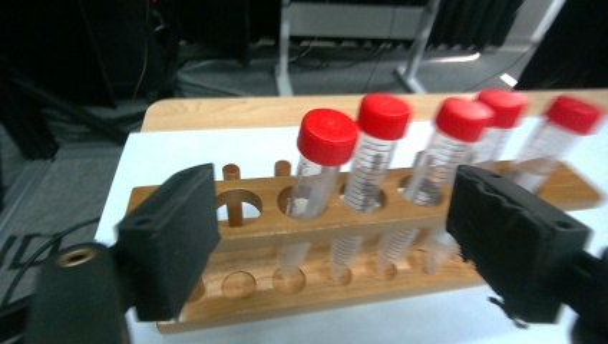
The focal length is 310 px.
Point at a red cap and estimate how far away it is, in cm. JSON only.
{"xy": [327, 135], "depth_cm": 10.5}
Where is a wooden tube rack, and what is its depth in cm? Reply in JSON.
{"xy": [241, 293], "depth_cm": 18.3}
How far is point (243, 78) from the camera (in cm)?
170.2
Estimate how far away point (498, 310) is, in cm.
20.3
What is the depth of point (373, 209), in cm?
14.8
